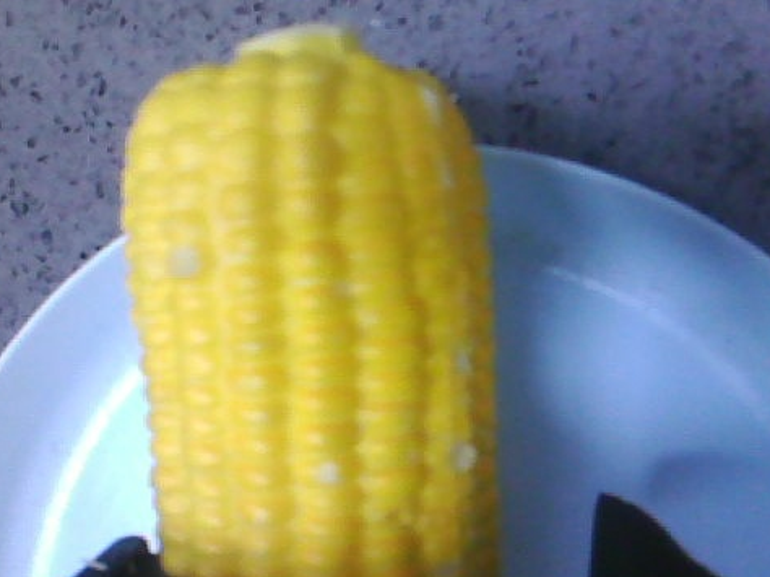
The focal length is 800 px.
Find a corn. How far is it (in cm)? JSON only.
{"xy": [304, 218], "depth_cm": 9.5}
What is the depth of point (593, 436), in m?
0.144
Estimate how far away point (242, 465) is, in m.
0.100
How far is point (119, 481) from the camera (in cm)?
16.2
